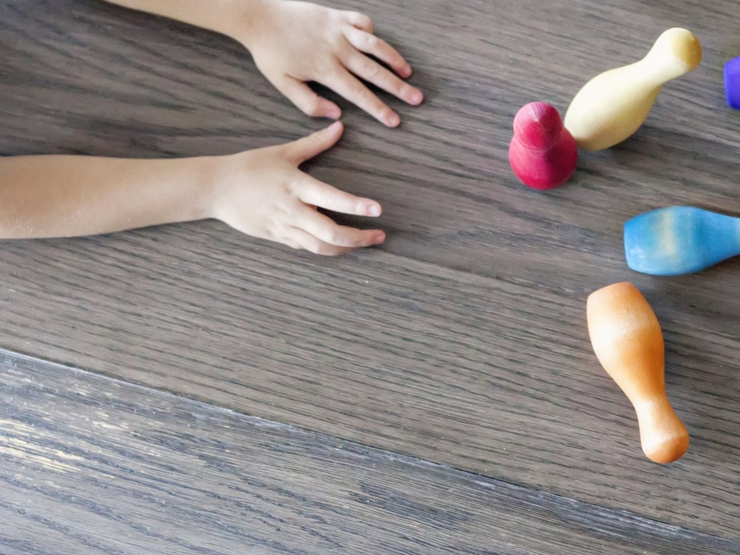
### Determine the physical width of the red wooden bowling pin seen at (541, 148). Measure in centimetres. Format: JSON
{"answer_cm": 4.0}

### Where along the depth axis is the red wooden bowling pin seen at (541, 148), counting from the camera in centimetres? Format: JSON
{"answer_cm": 72.6}

### Work out how long the bowling pin seen at (637, 366) is. Measure in centimetres. Format: JSON
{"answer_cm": 11.0}

### Find the depth of the bowling pin seen at (637, 366). Measure in centimetres. Format: JSON
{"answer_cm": 73.8}

